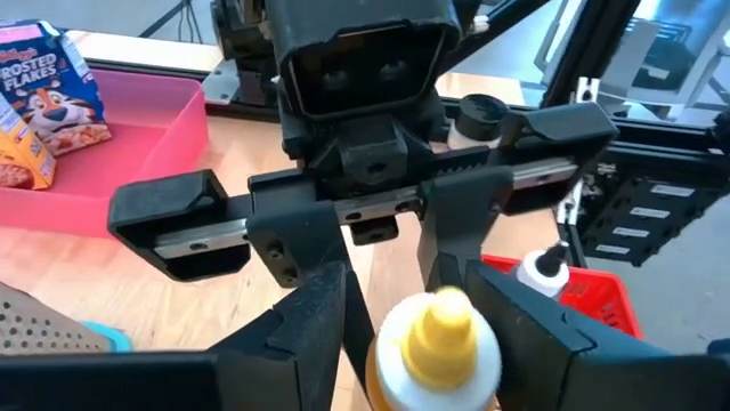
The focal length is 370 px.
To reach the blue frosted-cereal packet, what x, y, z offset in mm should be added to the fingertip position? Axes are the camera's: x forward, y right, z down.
258, -331, -142
